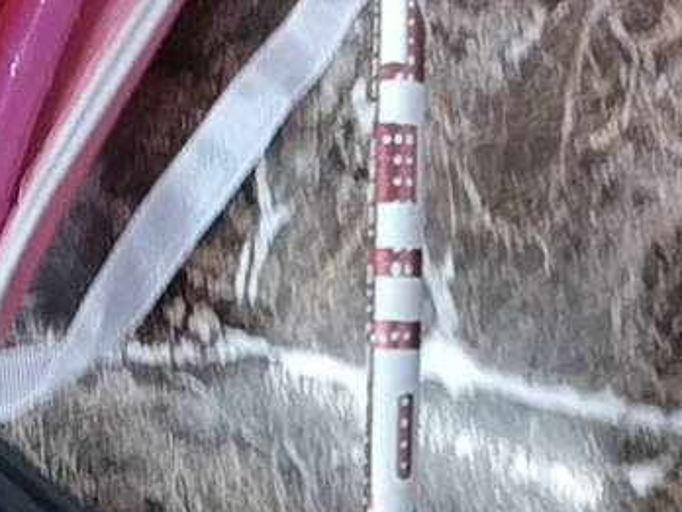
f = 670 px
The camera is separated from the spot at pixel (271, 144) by 19.8 cm.
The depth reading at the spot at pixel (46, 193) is 17.6 cm.
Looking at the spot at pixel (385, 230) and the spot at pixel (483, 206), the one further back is the spot at pixel (483, 206).
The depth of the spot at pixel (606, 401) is 14.4 cm.
